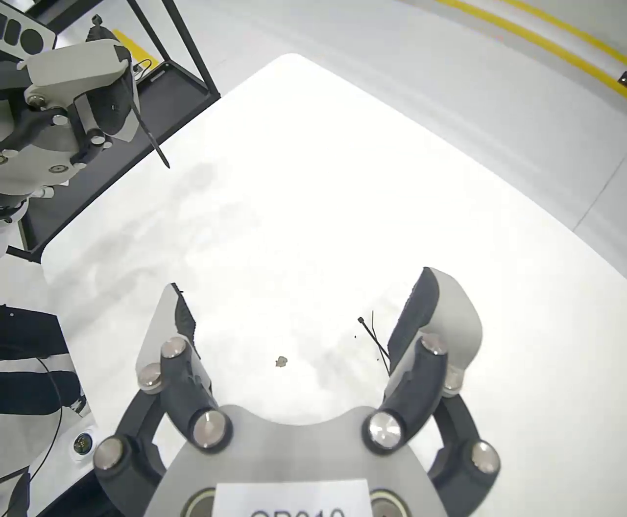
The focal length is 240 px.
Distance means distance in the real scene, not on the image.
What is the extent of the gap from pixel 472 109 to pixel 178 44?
1805mm

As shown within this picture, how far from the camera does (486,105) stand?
3.125 ft

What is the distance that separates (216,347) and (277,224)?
6.66 inches

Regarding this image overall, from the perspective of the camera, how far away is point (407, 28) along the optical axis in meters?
1.168

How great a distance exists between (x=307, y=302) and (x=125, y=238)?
0.295 meters

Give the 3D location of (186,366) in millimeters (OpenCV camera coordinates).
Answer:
(-37, 34, 74)

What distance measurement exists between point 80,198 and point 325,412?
82.8 cm

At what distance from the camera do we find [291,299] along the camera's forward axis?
288mm

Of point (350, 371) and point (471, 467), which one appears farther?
point (350, 371)

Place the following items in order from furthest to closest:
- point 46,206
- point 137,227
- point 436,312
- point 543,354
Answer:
point 46,206, point 137,227, point 543,354, point 436,312

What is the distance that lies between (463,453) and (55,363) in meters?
1.103

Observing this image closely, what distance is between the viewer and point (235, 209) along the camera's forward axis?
33.9 cm

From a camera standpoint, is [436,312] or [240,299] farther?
[240,299]

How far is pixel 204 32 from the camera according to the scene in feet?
4.828

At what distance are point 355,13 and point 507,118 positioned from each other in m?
1.065

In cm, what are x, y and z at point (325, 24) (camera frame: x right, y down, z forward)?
(12.6, -135.4, 128.5)

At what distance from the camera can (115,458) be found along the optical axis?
6.2cm

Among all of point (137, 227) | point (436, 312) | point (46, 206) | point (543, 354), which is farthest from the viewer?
point (46, 206)

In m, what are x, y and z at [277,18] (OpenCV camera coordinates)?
(-0.163, -1.500, 1.381)

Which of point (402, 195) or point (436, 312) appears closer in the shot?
point (436, 312)

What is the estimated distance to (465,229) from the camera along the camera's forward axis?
10.79 inches

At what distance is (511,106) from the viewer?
93.1 centimetres

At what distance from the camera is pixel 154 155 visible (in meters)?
0.396
